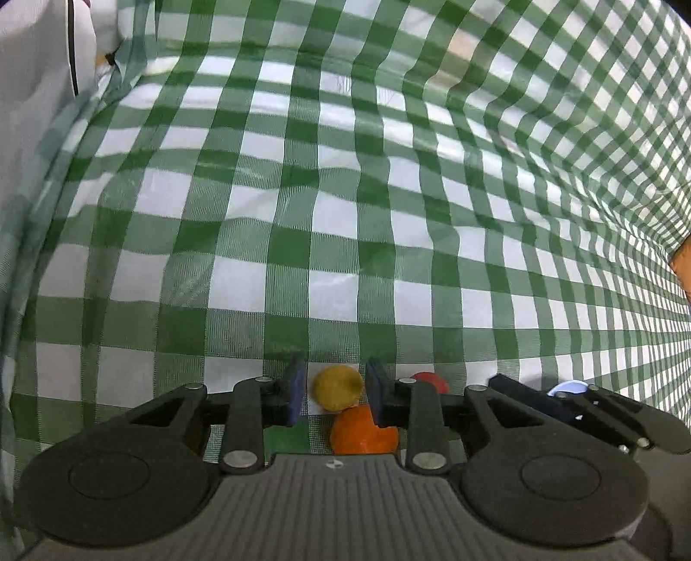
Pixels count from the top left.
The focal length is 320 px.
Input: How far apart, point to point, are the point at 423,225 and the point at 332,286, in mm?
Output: approximately 98 mm
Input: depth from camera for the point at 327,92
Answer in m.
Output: approximately 0.278 m
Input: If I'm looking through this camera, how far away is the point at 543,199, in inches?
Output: approximately 13.4 in
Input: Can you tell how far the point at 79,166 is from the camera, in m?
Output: approximately 0.169 m
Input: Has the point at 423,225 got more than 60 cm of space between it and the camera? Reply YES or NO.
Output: NO
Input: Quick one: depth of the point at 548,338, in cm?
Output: approximately 26.1 cm
